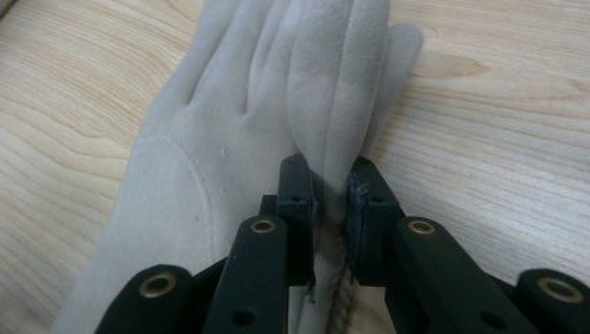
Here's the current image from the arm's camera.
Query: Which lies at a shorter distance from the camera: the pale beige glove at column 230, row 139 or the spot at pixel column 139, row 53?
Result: The pale beige glove at column 230, row 139.
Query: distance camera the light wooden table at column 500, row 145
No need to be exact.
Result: 11 centimetres.
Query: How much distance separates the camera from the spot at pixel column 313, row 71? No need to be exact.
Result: 10 centimetres.
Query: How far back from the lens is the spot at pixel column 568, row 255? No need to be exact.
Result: 9 centimetres.
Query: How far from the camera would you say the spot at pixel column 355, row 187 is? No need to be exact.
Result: 8 centimetres.
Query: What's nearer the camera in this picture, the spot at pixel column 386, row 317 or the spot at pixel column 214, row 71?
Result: The spot at pixel column 386, row 317.
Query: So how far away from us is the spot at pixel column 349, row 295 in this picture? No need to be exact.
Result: 9 centimetres.
